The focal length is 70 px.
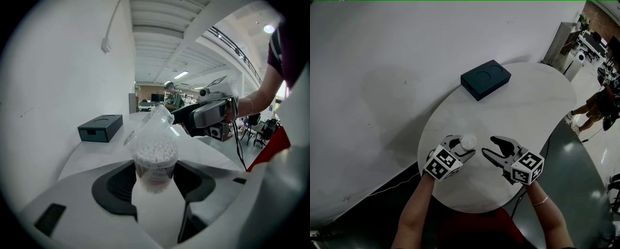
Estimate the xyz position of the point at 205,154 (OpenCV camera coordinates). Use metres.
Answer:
(0.198, 0.112, 0.234)

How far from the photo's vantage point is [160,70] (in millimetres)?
3135

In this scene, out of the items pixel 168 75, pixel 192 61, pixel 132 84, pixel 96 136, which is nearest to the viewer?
pixel 96 136

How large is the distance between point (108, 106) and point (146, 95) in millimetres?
3791

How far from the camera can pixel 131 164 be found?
7.6 cm

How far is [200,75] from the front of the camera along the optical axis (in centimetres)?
288.1

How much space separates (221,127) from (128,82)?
57.76 inches

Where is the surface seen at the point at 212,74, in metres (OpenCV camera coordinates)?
(2.845, -2.415, 2.569)

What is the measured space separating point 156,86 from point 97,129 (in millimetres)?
4406

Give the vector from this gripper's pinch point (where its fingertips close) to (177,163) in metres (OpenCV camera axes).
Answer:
(0.018, -0.010, -0.035)

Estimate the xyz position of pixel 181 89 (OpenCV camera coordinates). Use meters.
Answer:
(1.625, -2.076, 3.984)

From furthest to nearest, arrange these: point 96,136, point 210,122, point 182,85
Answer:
point 182,85
point 96,136
point 210,122

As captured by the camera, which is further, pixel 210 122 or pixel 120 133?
pixel 120 133

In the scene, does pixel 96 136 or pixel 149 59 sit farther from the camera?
pixel 149 59

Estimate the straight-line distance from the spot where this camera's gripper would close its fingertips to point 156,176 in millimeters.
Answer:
44

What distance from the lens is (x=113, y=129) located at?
32.5 centimetres

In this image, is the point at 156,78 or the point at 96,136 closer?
the point at 96,136

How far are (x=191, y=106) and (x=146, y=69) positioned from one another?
3.929 meters

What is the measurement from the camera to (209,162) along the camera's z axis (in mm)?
195

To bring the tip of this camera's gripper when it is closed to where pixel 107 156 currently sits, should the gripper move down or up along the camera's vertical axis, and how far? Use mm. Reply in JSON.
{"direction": "down", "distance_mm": 52}

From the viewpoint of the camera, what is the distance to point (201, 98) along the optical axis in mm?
167

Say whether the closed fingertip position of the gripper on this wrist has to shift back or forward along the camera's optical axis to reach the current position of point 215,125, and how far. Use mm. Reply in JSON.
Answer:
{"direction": "forward", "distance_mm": 34}

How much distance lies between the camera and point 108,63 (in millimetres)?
438

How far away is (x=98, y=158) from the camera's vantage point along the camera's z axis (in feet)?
0.624

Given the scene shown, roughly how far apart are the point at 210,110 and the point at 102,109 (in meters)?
0.578

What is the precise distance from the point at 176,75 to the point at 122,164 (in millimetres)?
4421

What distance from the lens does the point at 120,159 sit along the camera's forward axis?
203mm
